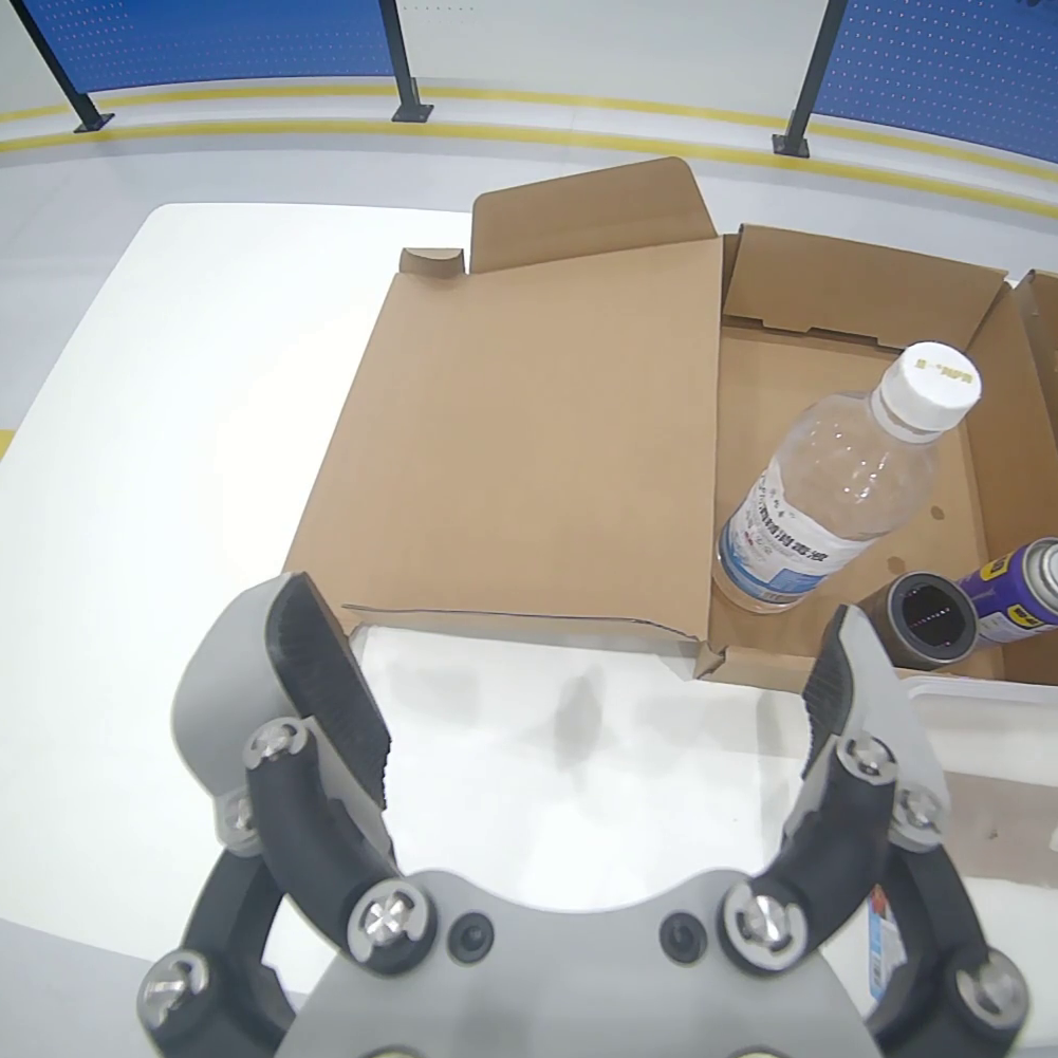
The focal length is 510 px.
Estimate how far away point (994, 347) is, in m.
0.358
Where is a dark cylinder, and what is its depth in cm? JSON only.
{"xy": [922, 617], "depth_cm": 27.2}
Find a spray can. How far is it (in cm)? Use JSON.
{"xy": [1044, 587], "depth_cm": 23.4}
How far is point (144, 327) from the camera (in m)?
0.410
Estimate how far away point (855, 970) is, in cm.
25.6
